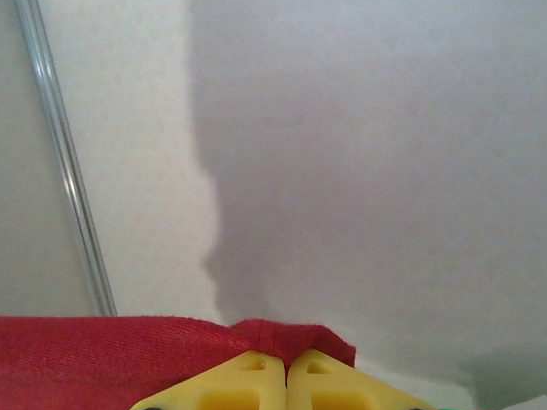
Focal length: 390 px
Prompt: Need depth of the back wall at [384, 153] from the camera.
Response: 0.663 m

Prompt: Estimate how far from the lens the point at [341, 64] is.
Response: 0.641 m

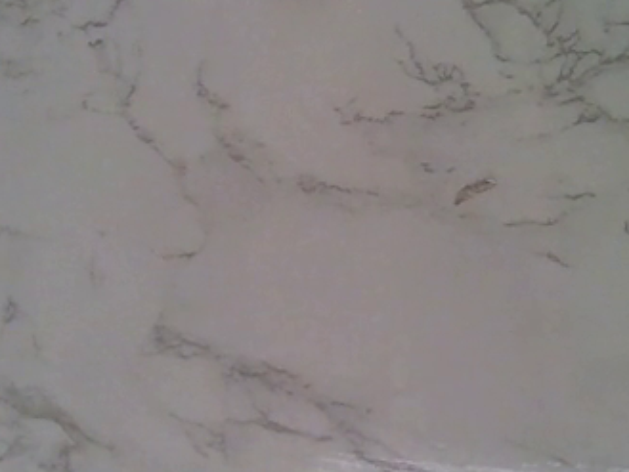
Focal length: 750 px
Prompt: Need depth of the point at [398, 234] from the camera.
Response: 0.253 m

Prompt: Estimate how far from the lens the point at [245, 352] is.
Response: 0.293 m

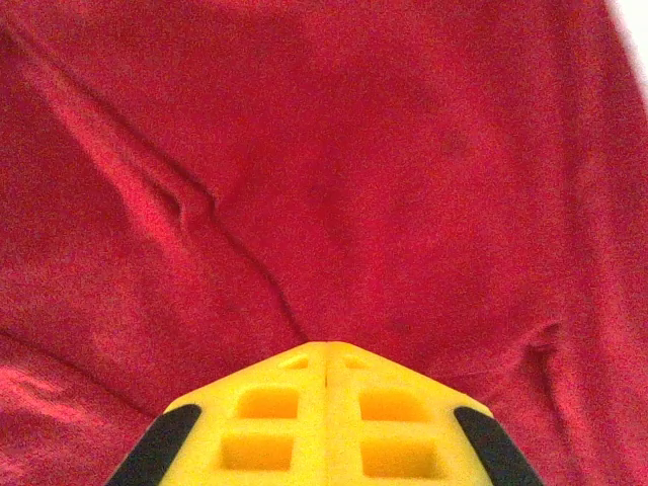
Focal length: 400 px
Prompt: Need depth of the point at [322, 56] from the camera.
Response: 0.128 m

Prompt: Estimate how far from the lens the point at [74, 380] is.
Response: 0.120 m

